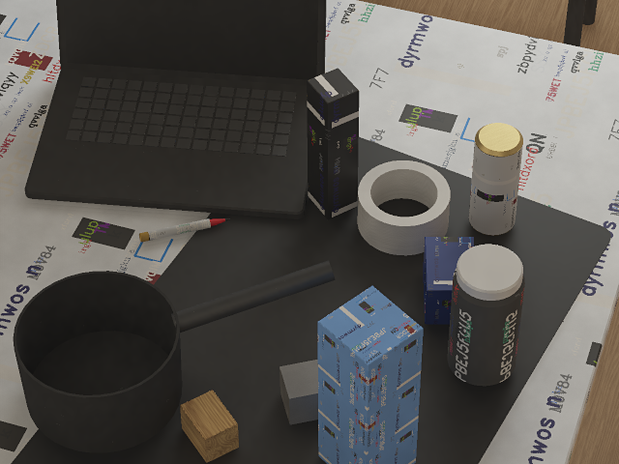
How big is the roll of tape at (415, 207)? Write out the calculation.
Physical size ≈ 10.2 cm
Edge pixels: (358, 207), (449, 207)
Apparent size = 449 − 358 = 91 px
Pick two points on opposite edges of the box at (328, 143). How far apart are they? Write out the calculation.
Physical size ≈ 5.8 cm
Edge pixels: (308, 143), (358, 143)
Apparent size = 358 − 308 = 50 px
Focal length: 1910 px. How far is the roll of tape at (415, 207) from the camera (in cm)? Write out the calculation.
Depth = focal length × physical size ÷ apparent size = 1910 × 10.2 ÷ 91 = 214.1 cm
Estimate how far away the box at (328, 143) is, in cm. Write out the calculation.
Depth = focal length × physical size ÷ apparent size = 1910 × 5.8 ÷ 50 = 221.6 cm
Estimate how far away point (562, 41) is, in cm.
356.1
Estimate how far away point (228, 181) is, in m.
2.223
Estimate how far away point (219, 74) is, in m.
2.340
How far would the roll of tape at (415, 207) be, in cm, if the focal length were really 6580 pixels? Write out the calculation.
Depth = focal length × physical size ÷ apparent size = 6580 × 10.2 ÷ 91 = 737.5 cm
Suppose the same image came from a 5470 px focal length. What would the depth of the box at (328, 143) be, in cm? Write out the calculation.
Depth = focal length × physical size ÷ apparent size = 5470 × 5.8 ÷ 50 = 634.5 cm
